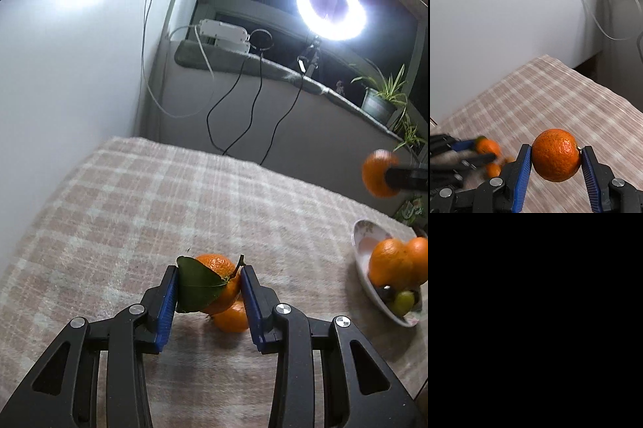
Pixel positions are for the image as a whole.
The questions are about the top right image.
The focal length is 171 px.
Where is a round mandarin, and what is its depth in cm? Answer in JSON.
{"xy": [556, 155], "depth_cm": 10.6}
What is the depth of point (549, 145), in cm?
10.9
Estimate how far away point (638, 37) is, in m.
0.449
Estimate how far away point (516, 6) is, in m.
0.337
